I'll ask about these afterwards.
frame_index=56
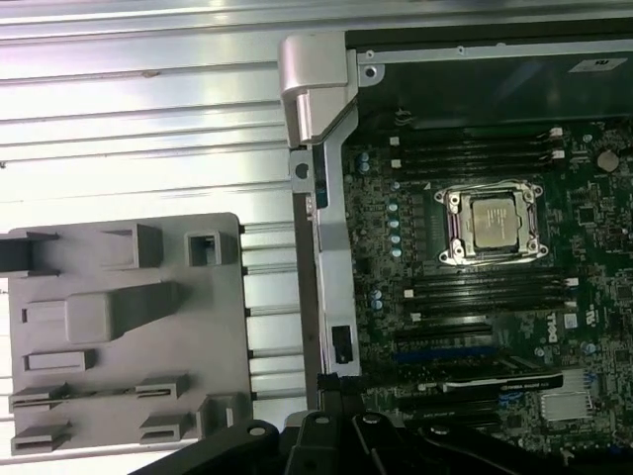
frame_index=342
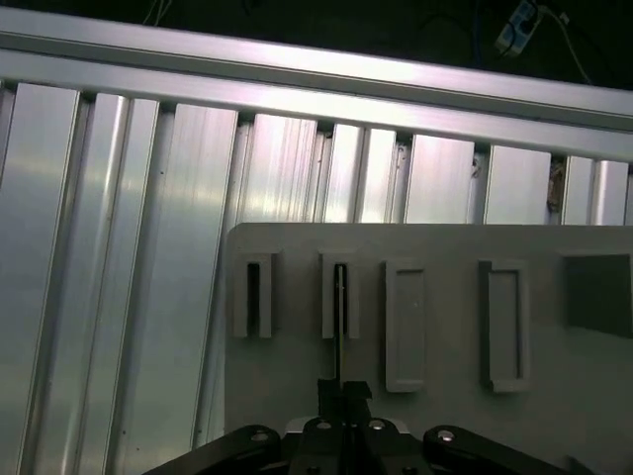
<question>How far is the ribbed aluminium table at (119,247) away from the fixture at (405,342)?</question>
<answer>~6 inches</answer>
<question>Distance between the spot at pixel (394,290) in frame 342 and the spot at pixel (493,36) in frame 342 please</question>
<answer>~45 inches</answer>
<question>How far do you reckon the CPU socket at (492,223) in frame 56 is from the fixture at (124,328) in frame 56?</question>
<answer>~12 inches</answer>
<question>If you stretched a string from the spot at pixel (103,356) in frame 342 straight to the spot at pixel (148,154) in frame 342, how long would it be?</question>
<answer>~4 inches</answer>
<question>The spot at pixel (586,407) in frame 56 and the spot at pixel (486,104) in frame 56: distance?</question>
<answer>~11 inches</answer>
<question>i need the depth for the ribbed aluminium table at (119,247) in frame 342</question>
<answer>~8 inches</answer>
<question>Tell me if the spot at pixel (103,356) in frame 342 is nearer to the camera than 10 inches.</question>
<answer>yep</answer>
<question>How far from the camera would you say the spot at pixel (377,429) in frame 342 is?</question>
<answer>~4 inches</answer>
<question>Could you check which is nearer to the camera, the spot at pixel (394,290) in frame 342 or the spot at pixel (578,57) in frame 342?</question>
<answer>the spot at pixel (394,290) in frame 342</answer>
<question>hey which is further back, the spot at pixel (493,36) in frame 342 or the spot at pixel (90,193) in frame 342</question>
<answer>the spot at pixel (493,36) in frame 342</answer>
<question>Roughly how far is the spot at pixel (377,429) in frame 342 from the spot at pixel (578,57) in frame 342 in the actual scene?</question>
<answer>~51 inches</answer>
